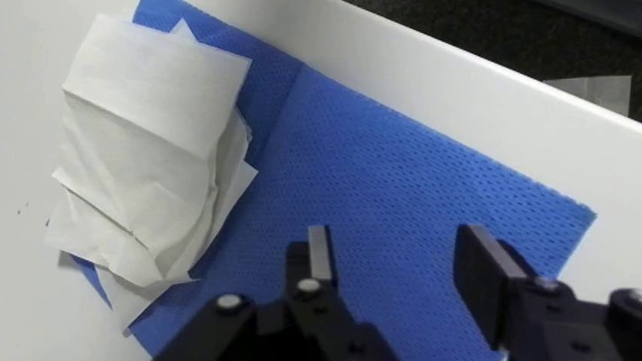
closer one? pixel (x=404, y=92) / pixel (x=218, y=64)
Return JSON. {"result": "pixel (x=404, y=92)"}
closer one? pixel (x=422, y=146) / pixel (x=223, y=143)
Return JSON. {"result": "pixel (x=422, y=146)"}
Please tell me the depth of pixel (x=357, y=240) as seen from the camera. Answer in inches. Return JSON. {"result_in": 12.1}
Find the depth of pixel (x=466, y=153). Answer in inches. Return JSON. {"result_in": 10.9}
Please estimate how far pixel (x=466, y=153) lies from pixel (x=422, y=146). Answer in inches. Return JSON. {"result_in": 1.0}
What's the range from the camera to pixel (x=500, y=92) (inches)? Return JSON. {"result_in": 10.7}
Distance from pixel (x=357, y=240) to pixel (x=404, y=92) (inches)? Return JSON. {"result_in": 3.5}
